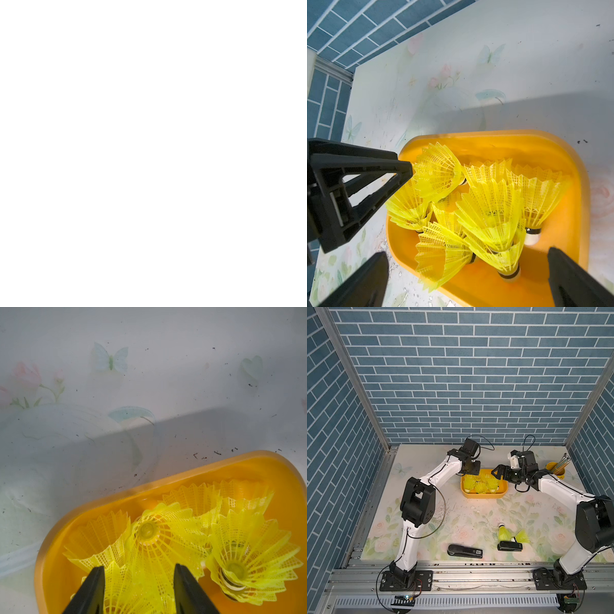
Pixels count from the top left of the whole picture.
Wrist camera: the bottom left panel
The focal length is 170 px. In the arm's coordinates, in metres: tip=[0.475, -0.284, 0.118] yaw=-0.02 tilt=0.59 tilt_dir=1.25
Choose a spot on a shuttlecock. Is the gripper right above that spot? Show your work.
Shuttlecock: at (138, 587)
Where the gripper would land: (127, 541)
Offset right in the image ≈ 0.009 m
Offset up in the image ≈ -0.034 m
Image right, in the arm's axes = (cos(yaw), sin(yaw)) = (cos(-0.02), sin(-0.02)) = (1.000, -0.020)
Image up, in the arm's axes = (-sin(yaw), cos(yaw)) = (0.020, 1.000)
Move = offset right · image right + offset up · image up = 0.009 · (1.000, -0.020) + (-0.034) · (0.020, 1.000) = (0.008, -0.034) m
Goal = tip + move = (0.475, -0.284) + (0.008, -0.034) = (0.483, -0.318) m
Distance to move = √(0.008² + (-0.034)²) = 0.035 m
Lined up (within 0.02 m)? 0.035 ≥ 0.02, so no
